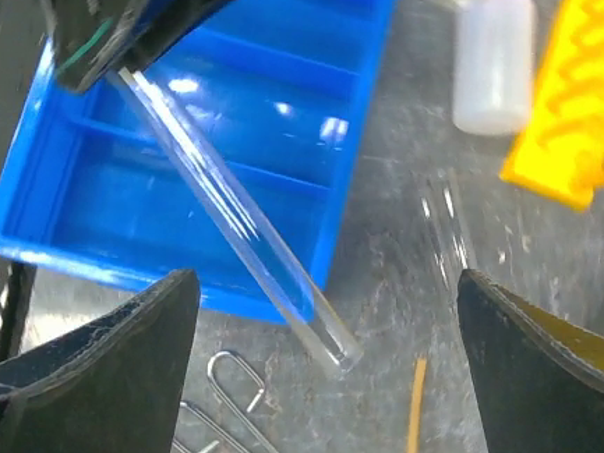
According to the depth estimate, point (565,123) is 17 inches from the camera.
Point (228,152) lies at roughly 16 inches from the camera.
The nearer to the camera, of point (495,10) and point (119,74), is point (119,74).
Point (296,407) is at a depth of 16 inches.
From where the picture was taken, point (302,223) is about 16 inches away.
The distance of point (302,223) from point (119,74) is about 9 inches.
